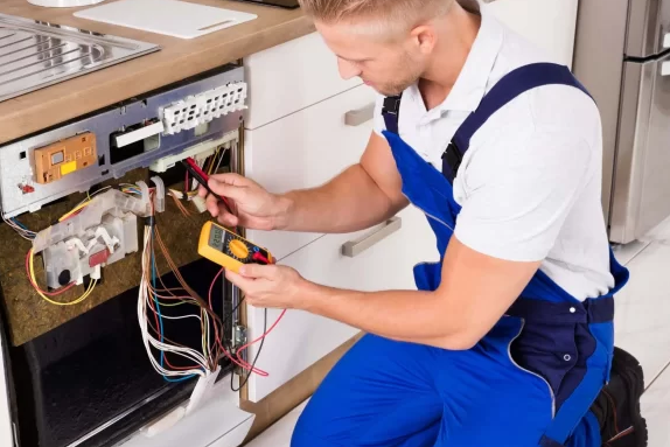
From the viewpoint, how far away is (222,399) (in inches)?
88.6

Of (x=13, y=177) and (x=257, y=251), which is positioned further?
(x=257, y=251)

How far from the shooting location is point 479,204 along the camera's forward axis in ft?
5.51

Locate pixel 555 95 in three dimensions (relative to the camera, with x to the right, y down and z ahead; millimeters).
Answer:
(317, -185, 1680)

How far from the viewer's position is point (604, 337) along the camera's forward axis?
1987 mm

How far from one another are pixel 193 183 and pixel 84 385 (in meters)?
0.40

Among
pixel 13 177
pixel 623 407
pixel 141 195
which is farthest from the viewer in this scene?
pixel 623 407

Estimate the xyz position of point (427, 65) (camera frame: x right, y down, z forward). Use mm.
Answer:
(137, -233, 1711)

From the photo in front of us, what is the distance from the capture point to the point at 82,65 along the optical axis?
1721 millimetres

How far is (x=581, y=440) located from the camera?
208cm

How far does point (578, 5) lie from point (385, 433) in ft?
4.53

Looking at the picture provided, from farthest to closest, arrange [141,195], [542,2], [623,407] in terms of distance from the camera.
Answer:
[542,2] → [623,407] → [141,195]

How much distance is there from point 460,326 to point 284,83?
1.96 ft

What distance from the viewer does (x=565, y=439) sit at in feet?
6.44

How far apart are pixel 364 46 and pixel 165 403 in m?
0.86

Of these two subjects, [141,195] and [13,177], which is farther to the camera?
[141,195]

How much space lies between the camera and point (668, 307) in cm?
293

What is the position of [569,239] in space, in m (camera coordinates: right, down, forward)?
(0.38, 0.03, 1.88)

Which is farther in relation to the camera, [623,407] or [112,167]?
[623,407]

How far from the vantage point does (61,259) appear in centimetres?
174

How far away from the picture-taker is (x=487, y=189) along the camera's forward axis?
5.48 ft

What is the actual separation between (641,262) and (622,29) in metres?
0.66

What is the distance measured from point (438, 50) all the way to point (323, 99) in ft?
1.77
